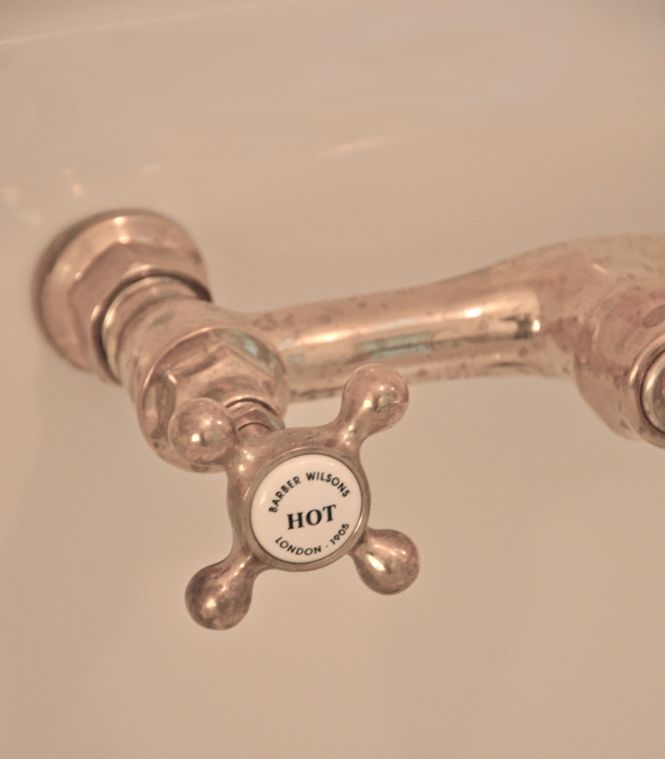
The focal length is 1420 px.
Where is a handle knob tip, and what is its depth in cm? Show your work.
Position in the image: (222, 593)
Endpoints: (197, 622), (251, 559)
Size in pixels = √((251 - 197)² + (622 - 559)²) = 83 px
Actual size ≈ 1.7 cm
Distance from the camera = focal length · actual size / size in pixels = 1420 · 1.7 / 83 = 29.1 cm
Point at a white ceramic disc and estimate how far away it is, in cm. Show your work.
Position in the image: (306, 508)
Endpoints: (262, 547), (350, 470)
Size in pixels = √((350 - 262)² + (547 - 470)²) = 117 px
Actual size ≈ 2.3 cm
Distance from the camera = focal length · actual size / size in pixels = 1420 · 2.3 / 117 = 27.9 cm
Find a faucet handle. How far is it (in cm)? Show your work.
Position in the image: (295, 494)
Endpoints: (188, 606), (402, 379)
Size in pixels = √((402 - 188)² + (606 - 379)²) = 312 px
Actual size ≈ 6.3 cm
Distance from the camera = focal length · actual size / size in pixels = 1420 · 6.3 / 312 = 28.7 cm
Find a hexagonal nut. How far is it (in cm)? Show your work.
Position in the image: (105, 276)
Endpoints: (42, 327), (174, 223)
Size in pixels = √((174 - 42)² + (327 - 223)²) = 168 px
Actual size ≈ 4.2 cm
Distance from the camera = focal length · actual size / size in pixels = 1420 · 4.2 / 168 = 35.5 cm
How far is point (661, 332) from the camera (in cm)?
31.6
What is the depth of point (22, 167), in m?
0.34
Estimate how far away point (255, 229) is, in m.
0.37
